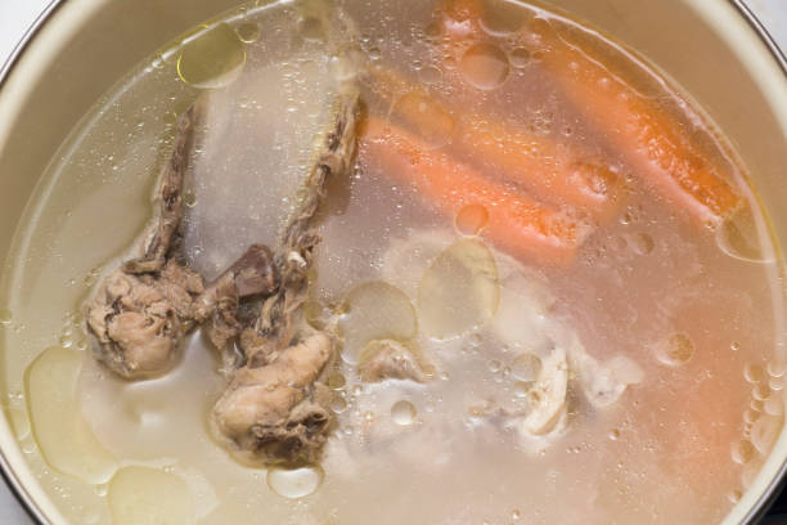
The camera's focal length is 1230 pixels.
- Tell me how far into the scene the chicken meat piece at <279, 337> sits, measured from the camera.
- Estimated at 13.3 in.
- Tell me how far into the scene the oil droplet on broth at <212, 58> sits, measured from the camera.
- Estimated at 14.6 in.
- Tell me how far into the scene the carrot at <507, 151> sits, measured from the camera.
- Estimated at 14.3 in.
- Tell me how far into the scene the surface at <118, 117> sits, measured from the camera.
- Estimated at 14.3 in.
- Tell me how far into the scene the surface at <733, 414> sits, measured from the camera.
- Estimated at 13.7 in.
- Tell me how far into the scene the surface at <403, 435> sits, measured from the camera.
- Estimated at 13.5 in.
